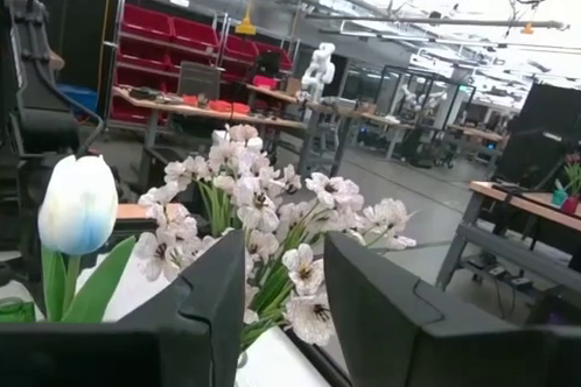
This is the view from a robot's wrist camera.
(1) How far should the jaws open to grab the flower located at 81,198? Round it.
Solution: 3 centimetres
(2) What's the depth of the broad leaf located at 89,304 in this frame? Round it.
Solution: 16 centimetres
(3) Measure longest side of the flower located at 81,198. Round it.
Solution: 5 centimetres
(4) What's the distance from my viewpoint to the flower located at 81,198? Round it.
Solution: 17 centimetres
